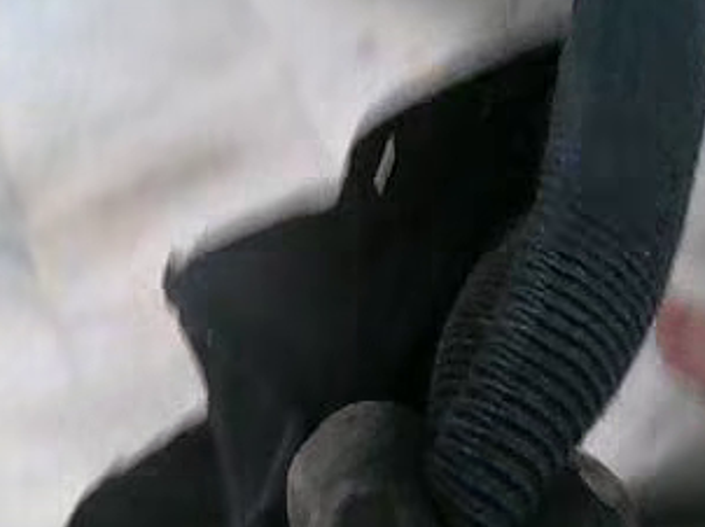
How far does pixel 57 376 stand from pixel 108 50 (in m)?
0.40

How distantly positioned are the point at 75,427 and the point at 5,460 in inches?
2.54

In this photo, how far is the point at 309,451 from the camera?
0.263 feet

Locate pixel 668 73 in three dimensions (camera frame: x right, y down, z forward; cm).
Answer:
(2.8, -1.7, 8.7)

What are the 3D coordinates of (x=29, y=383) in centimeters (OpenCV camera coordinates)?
(-28.9, 10.8, 84.2)

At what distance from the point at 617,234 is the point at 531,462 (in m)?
0.02

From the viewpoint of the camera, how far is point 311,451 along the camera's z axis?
7.9cm

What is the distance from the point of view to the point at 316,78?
112.3 centimetres

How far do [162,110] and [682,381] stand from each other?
0.72 metres

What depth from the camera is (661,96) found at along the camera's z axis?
0.277ft

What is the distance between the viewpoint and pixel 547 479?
6.8 cm

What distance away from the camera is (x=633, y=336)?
7.3 cm

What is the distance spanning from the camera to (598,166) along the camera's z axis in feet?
0.26

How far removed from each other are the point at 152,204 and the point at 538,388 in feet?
3.06

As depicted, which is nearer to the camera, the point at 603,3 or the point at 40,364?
the point at 603,3

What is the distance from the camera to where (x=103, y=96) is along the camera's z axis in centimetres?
103.3

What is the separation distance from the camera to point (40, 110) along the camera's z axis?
100.1 cm

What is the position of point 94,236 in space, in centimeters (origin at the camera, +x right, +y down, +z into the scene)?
(-25.3, -2.5, 93.8)
